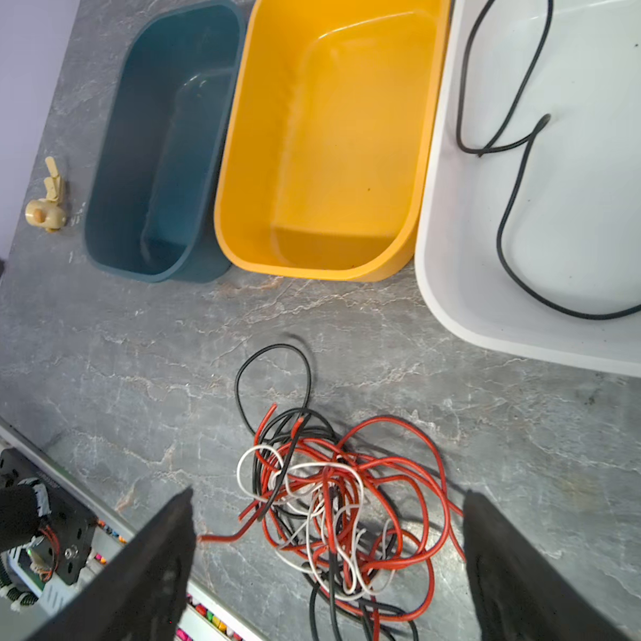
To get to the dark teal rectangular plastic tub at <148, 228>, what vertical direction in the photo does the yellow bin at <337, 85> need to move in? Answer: down
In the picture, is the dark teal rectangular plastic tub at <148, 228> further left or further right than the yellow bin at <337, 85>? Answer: left
